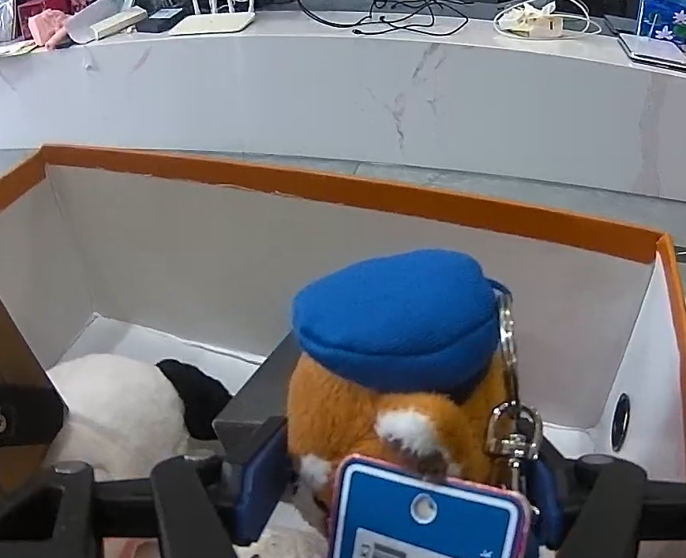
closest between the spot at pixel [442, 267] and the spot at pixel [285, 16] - The spot at pixel [442, 267]
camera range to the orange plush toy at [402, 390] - 0.104 m
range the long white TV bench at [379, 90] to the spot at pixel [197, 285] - 1.052 m
